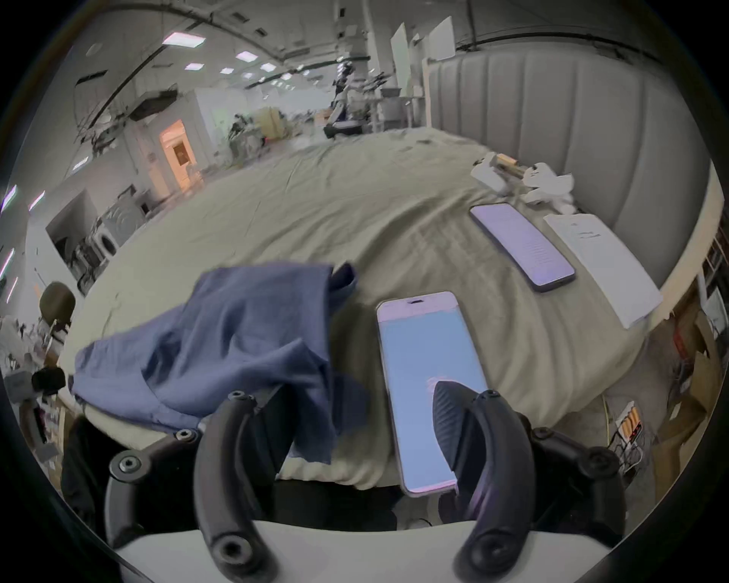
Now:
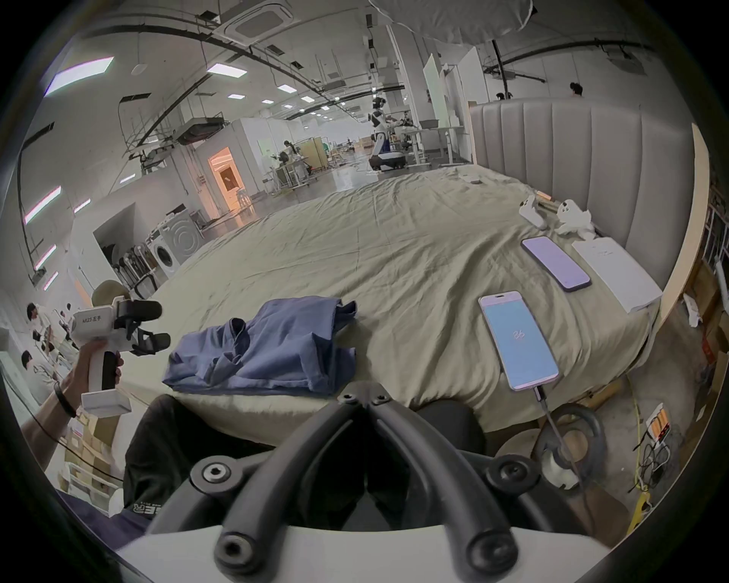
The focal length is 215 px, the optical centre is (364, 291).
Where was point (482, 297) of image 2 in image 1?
[385, 301]
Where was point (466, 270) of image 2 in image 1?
[371, 251]
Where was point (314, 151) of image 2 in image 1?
[269, 121]
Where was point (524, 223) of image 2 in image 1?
[478, 186]
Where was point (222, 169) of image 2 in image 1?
[175, 145]
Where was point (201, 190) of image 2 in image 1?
[152, 168]
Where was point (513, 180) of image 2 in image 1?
[470, 141]
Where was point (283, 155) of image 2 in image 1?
[236, 126]
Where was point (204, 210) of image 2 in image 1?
[154, 190]
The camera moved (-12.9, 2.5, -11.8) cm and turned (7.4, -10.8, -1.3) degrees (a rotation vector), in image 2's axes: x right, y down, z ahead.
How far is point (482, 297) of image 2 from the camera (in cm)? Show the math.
Match in image 1: (385, 301)
Lens distortion: too large to triangulate
Depth by eye ≈ 30.6 cm
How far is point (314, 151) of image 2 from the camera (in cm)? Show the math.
Match in image 1: (269, 121)
Lens distortion: too large to triangulate
Depth by eye ≈ 597.8 cm
